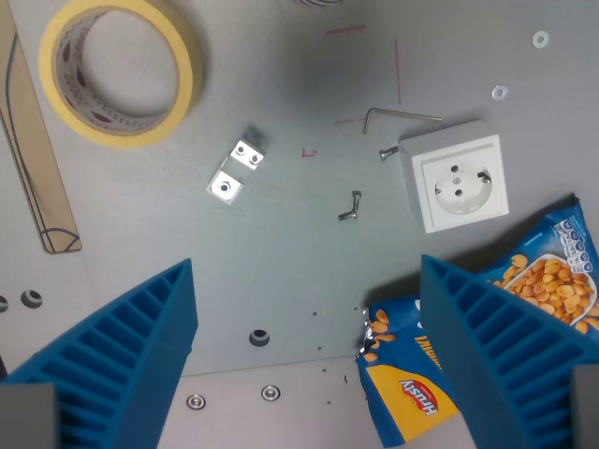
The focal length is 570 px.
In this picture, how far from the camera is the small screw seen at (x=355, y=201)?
Close to 0.454 meters.
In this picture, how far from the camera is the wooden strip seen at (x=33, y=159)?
Close to 0.439 meters.
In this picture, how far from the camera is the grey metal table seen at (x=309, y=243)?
Close to 0.470 meters.
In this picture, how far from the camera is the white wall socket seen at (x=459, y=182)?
Close to 0.409 meters.
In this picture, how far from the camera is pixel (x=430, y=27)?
Close to 0.407 meters.
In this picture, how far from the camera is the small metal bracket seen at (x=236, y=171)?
Close to 0.419 meters.
